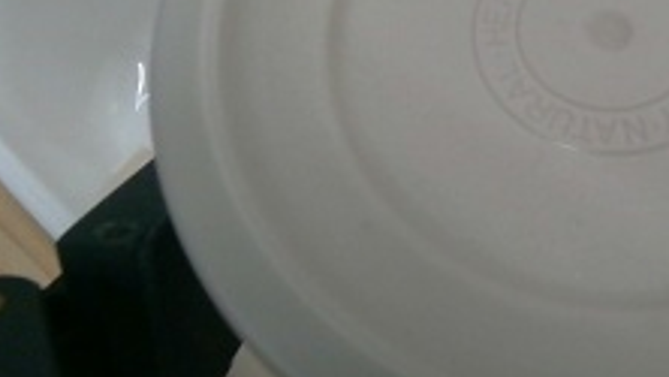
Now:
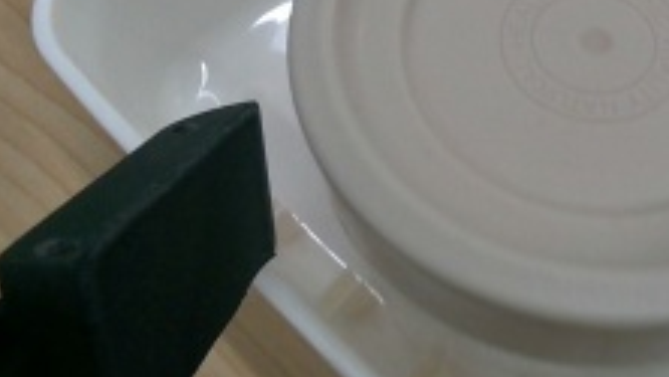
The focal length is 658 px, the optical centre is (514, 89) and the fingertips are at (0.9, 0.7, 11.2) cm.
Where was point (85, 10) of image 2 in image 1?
out of view
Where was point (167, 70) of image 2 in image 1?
[95, 75]
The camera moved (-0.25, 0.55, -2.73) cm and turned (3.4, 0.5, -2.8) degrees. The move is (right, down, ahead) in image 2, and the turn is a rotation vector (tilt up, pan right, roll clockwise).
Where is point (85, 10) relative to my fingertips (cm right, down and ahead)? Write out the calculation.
Same point in image 1: out of view, so can't triangulate
Depth ≈ 14.1 cm
Right of the camera = (x - centre x) * depth / focal length = (85 - 514) * 14.1 / 658 = -9.2 cm
Down from the camera = (y - centre y) * depth / focal length = (10 - 89) * 14.1 / 658 = -1.7 cm
From the fingertips = (right, down, depth) - fingertips = (-9.2, -1.7, 14.1) - (0.9, 0.7, 11.2) = (-10.1, -2.4, 2.9) cm
Would closing now pinch that exact spot? no
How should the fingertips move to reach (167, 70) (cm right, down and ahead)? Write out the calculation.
Same point in image 1: (95, 75)
Lens distortion: small
Corrected for the turn = (95, 75) rotated by (-3.4, -0.5, 2.8) degrees = (87, 93)
Parallax in x = 87 - 167 = -80 px
Pixels from centre = 87 - 514 = -427 px
Depth = (focal length * move right - pixels from centre * move ahead) / parallax = (658 * (-0.25) - (-427) * (-2.73)) / (-80) = (-164.5 - 1165.71) / (-80) = -1330.21 / (-80) = 16.6 cm
Right of the camera = (x - centre x) * depth / focal length = (167 - 514) * 16.6 / 658 = -8.8 cm
Down from the camera = (y - centre y) * depth / focal length = (70 - 89) * 16.6 / 658 = -0.5 cm
From the fingertips = (right, down, depth) - fingertips = (-8.8, -0.5, 16.6) - (0.9, 0.7, 11.2) = (-9.7, -1.2, 5.4) cm
Would closing now pinch that exact spot? no
